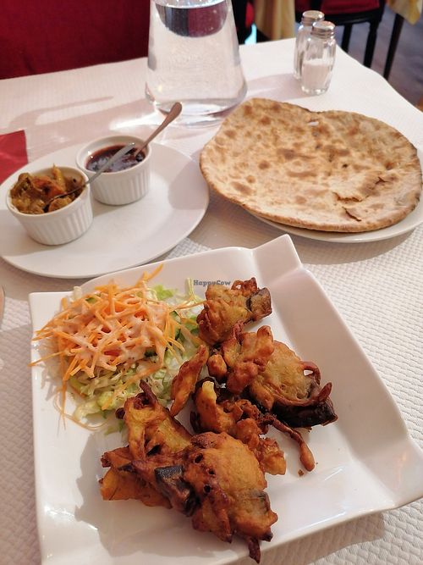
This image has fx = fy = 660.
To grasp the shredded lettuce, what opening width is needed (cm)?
About 11.5 centimetres.
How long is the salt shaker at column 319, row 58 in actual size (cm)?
About 8.2 centimetres.
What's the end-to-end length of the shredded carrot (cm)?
About 12.2 centimetres.
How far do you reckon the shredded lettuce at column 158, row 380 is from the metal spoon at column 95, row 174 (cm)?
About 20.1 centimetres.
